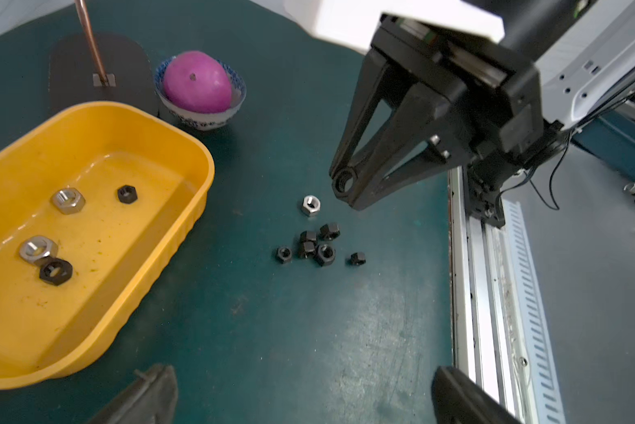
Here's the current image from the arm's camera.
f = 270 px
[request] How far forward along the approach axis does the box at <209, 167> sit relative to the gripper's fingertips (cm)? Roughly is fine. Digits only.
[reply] 22
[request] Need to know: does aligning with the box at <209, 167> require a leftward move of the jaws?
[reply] yes
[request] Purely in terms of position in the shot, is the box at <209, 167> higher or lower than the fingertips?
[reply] higher
